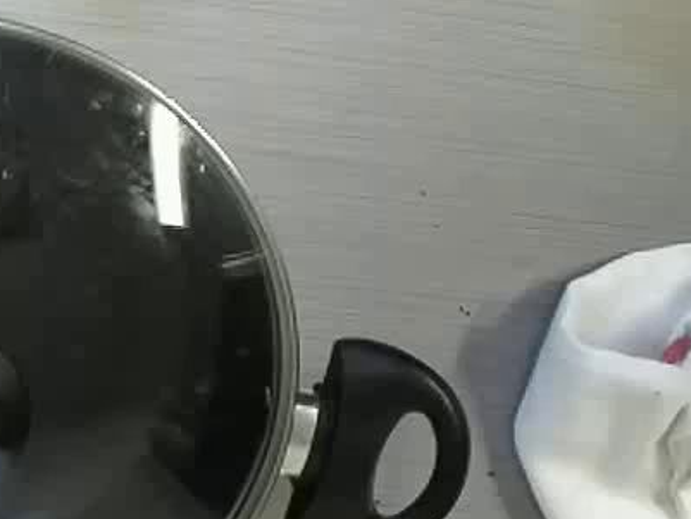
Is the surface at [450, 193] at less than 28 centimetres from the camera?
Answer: nope
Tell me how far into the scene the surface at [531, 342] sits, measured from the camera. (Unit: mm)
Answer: 598
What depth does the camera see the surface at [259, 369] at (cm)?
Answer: 42.9
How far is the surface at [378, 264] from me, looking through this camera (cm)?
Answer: 56.8
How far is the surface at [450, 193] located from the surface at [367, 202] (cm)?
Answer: 3.7
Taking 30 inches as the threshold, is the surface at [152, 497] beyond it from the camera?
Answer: nope
